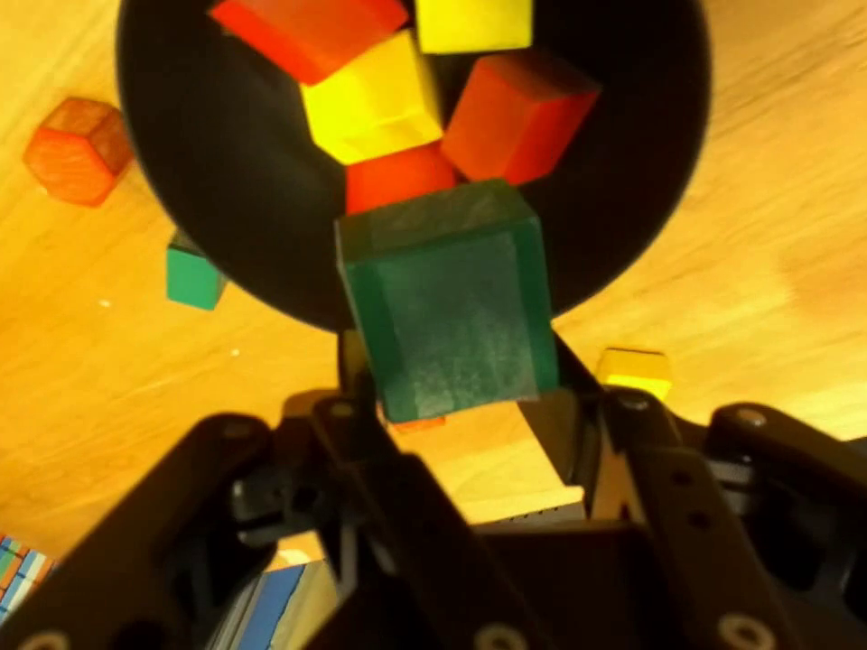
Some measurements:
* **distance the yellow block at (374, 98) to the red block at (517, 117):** 4.6 centimetres
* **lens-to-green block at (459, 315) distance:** 13.5 centimetres
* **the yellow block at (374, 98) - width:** 4.2 centimetres
